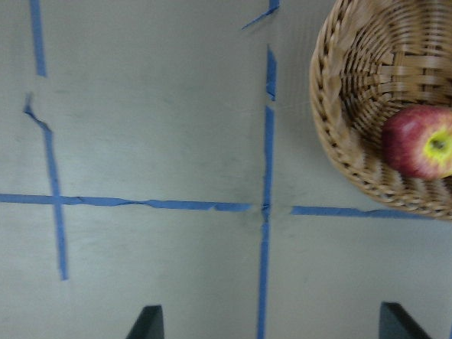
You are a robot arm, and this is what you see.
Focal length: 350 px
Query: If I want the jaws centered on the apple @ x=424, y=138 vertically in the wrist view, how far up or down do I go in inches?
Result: Up: 3.3 in.
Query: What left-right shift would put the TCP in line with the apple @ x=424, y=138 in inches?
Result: Right: 5.8 in.
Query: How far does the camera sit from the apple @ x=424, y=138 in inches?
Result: Approx. 12.2 in.
